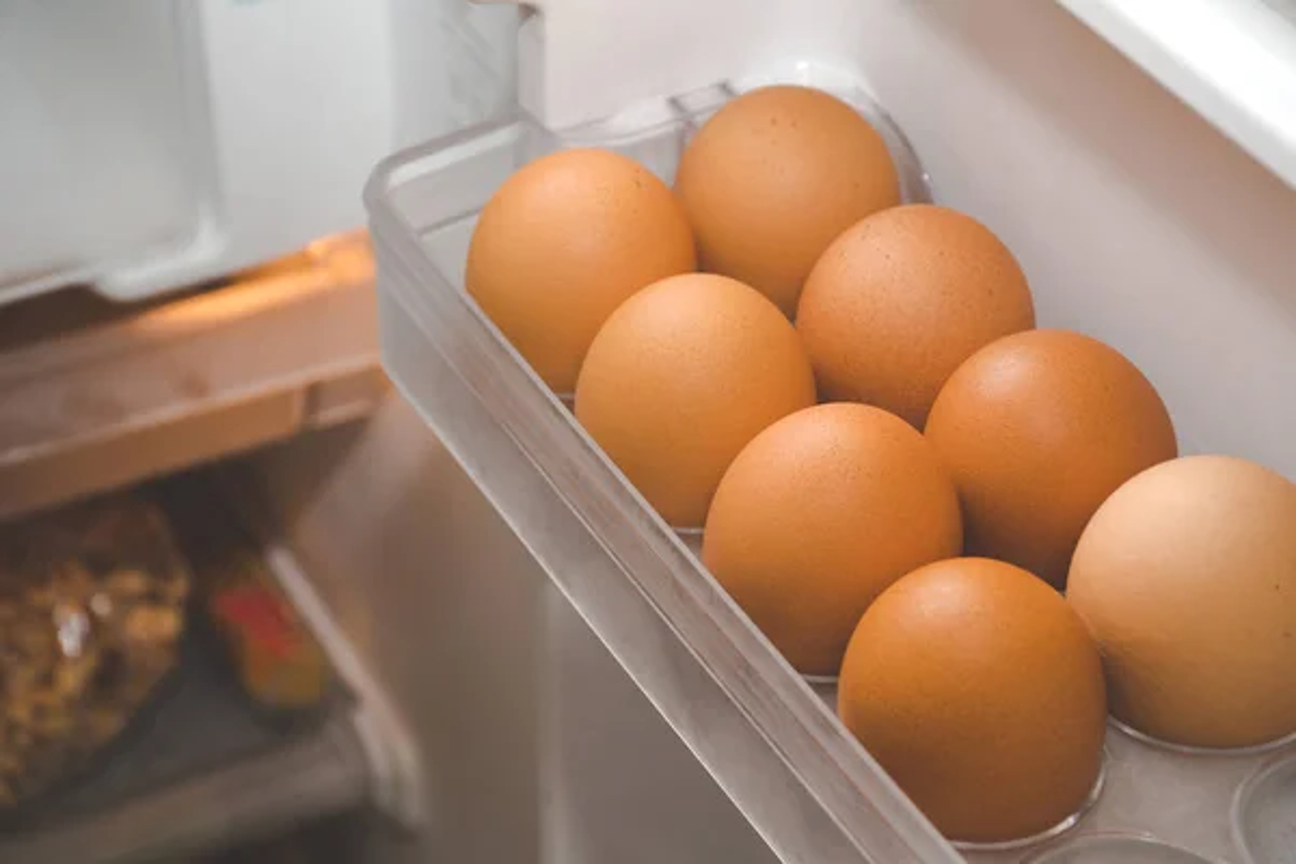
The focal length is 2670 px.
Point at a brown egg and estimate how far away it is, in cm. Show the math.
Pixel: (979, 698)
Edges: (903, 577), (1055, 824)
Apparent size = √((1055 − 903)² + (824 − 577)²) = 290 px
Physical size ≈ 4.8 cm
Distance from the camera = focal length × physical size / apparent size = 2670 × 4.8 / 290 = 44.2 cm
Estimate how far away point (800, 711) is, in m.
0.442
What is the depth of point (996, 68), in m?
0.541
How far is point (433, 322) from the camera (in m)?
0.530
